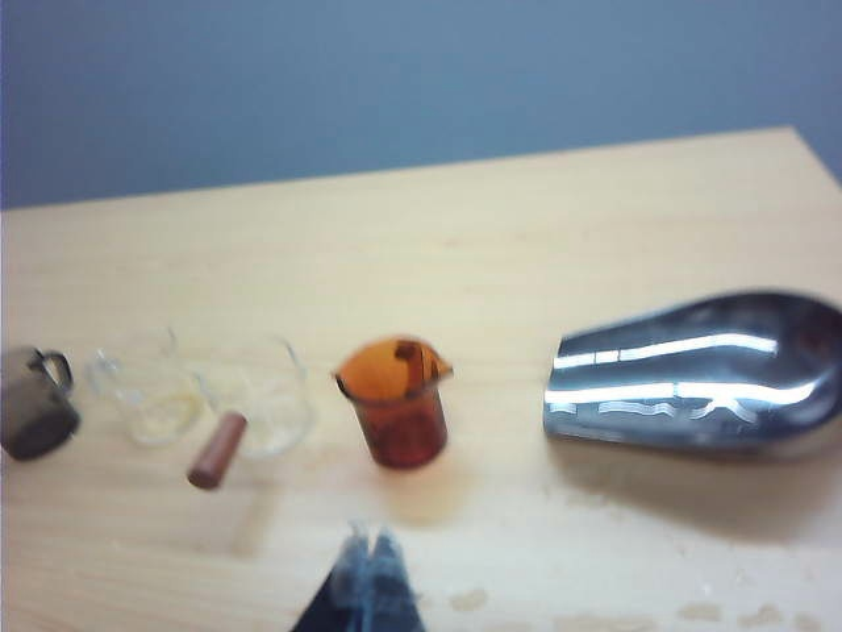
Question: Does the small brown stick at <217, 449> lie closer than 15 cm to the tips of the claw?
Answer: no

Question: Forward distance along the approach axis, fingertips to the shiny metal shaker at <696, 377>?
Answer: 8.7 in

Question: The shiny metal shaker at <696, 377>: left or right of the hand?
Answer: right

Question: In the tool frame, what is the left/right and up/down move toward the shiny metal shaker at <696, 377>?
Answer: 6.4 in to the right and 5.3 in down

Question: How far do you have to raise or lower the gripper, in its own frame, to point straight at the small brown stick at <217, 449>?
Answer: 6.2 in down

